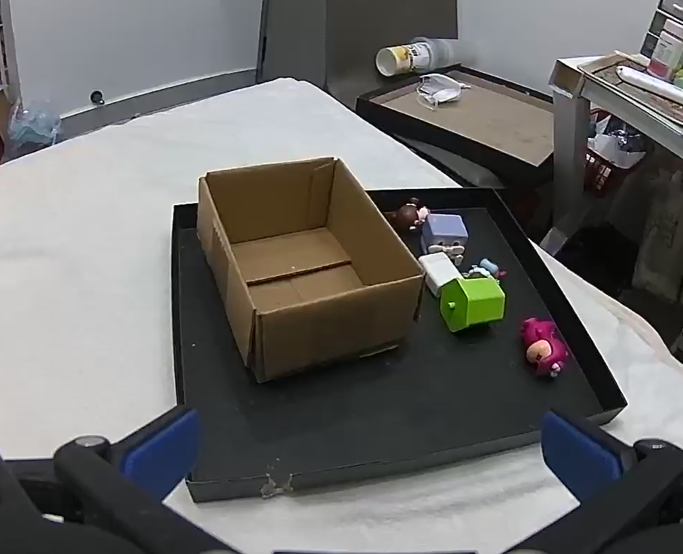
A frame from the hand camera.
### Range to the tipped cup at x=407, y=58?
104.3 cm

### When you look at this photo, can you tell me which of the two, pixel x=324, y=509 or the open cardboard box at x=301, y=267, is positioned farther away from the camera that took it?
the open cardboard box at x=301, y=267

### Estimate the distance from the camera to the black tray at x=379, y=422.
45.2 cm

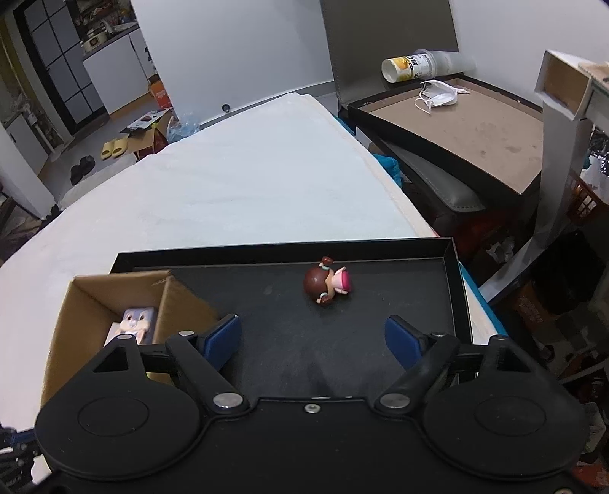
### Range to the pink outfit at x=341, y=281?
25.8 cm

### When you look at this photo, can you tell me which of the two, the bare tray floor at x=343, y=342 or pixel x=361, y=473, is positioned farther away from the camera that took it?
the bare tray floor at x=343, y=342

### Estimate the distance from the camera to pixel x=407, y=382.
6.3 cm

